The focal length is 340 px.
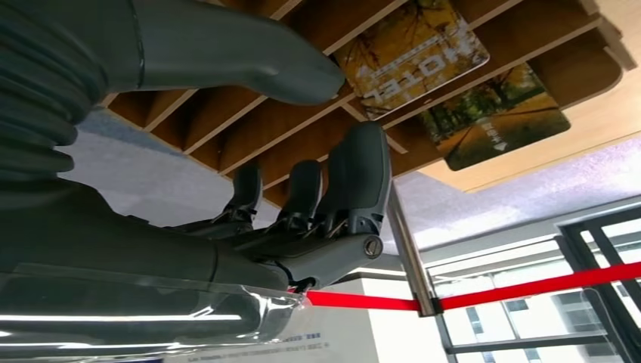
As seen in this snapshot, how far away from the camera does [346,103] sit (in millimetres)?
175

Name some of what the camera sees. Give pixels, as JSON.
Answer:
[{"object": "holder", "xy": [264, 128]}]
